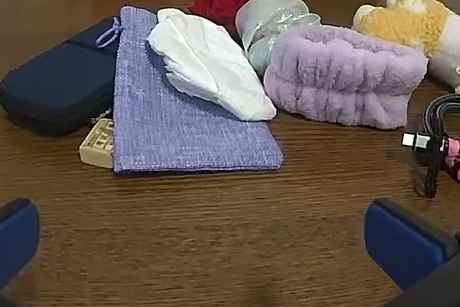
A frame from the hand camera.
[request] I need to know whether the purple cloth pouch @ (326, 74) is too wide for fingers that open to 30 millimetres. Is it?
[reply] yes
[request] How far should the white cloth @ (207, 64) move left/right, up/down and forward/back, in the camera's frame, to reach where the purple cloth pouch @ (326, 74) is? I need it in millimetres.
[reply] right by 73, down by 6, back by 26
